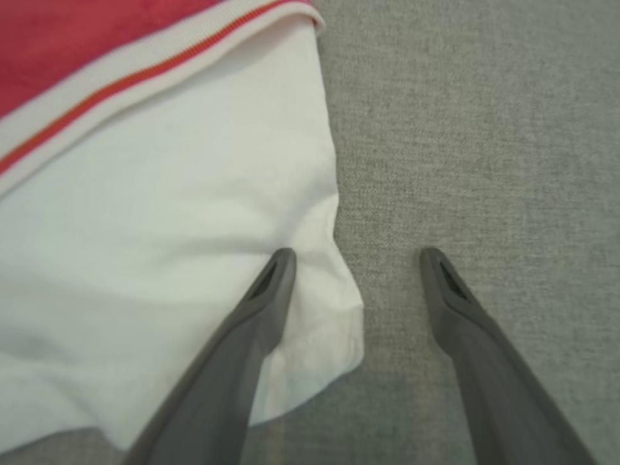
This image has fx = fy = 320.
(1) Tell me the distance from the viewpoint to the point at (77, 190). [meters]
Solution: About 0.098 meters
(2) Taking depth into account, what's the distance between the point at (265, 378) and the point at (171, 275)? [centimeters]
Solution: About 3.8 centimeters
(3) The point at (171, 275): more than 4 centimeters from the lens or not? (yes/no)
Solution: Yes
